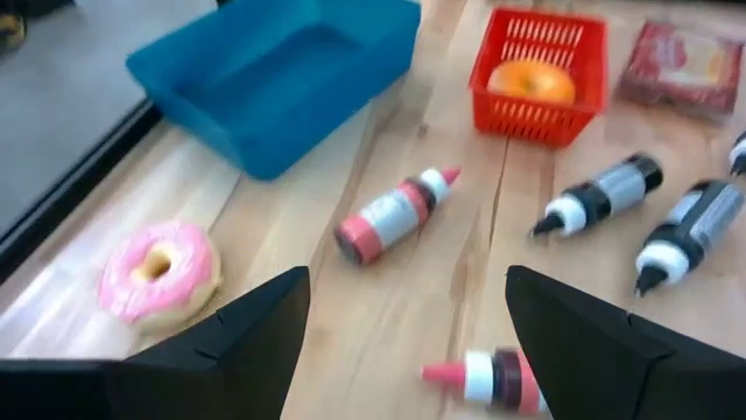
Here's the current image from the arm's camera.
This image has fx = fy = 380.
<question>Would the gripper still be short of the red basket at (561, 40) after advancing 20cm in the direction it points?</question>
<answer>yep</answer>
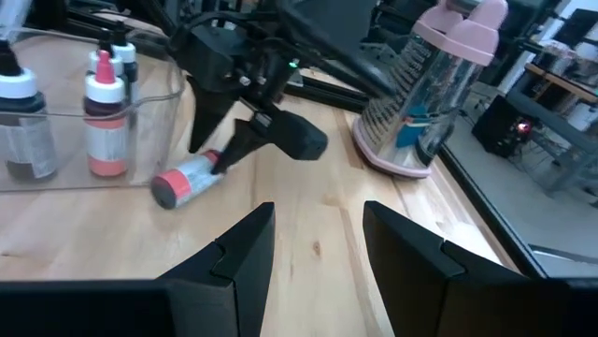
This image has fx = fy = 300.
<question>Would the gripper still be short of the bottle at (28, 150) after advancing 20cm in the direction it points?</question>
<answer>nope</answer>
